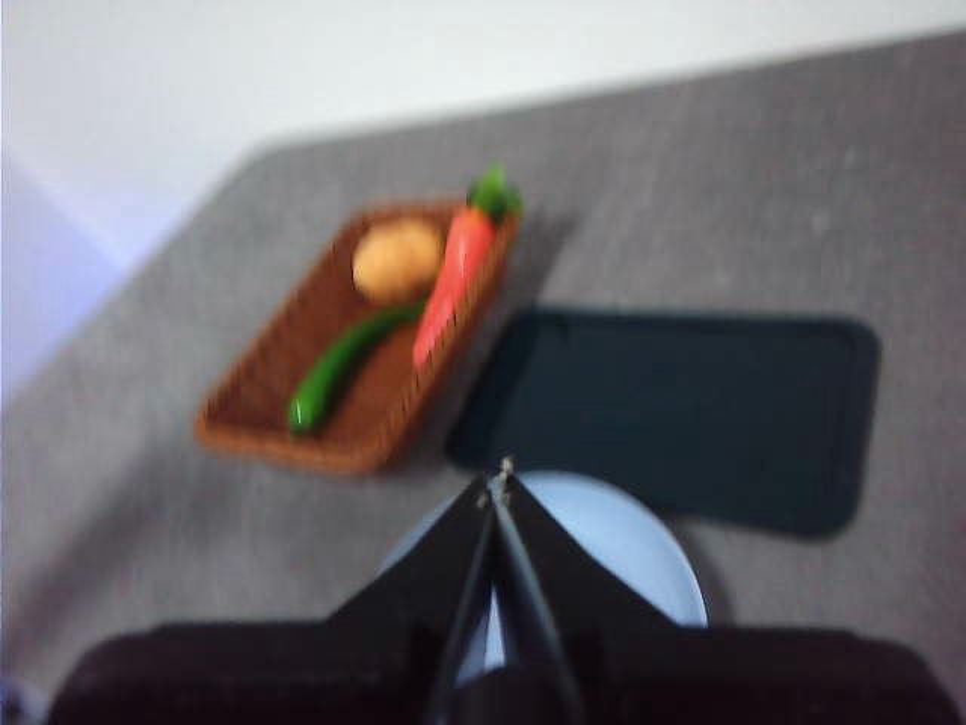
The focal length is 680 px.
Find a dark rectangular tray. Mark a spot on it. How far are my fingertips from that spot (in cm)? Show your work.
Where the fingertips would meet: pixel (500, 523), depth ≈ 12.3 cm
Dark rectangular tray: pixel (670, 410), depth ≈ 44.9 cm
Ahead = object depth − fingertip depth = 44.9 − 12.3 = 32.6 cm
Right of the fingertips ≈ 11.5 cm
Down from the fingertips ≈ 0.3 cm
Total distance = √(ahead² + right² + down²) = √(32.6² + 11.5² + 0.3²) = 34.6 cm
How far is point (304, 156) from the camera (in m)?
0.973
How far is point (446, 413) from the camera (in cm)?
52.5
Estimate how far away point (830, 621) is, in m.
0.339
